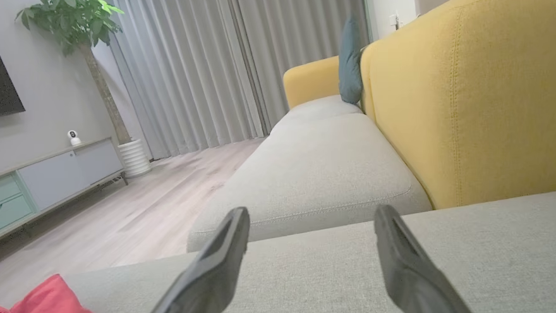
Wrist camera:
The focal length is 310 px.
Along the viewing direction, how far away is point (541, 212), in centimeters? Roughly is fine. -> 35 cm
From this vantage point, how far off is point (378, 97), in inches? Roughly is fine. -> 52 in
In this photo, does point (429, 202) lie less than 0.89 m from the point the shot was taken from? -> yes
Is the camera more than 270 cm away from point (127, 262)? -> no
